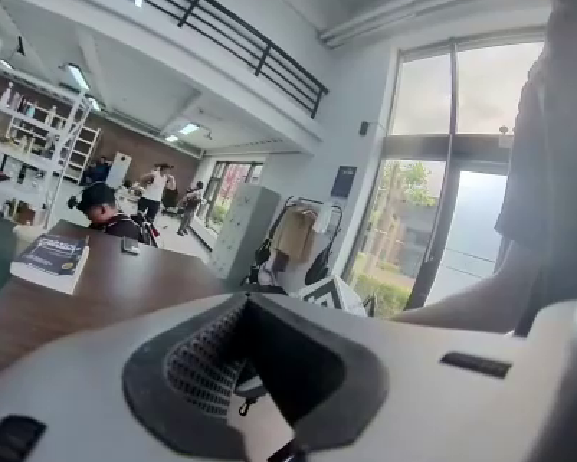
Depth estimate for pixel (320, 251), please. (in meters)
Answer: 3.00 metres
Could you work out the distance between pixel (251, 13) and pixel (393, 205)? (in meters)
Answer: 3.54 metres
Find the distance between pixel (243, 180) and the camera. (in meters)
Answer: 5.34 metres
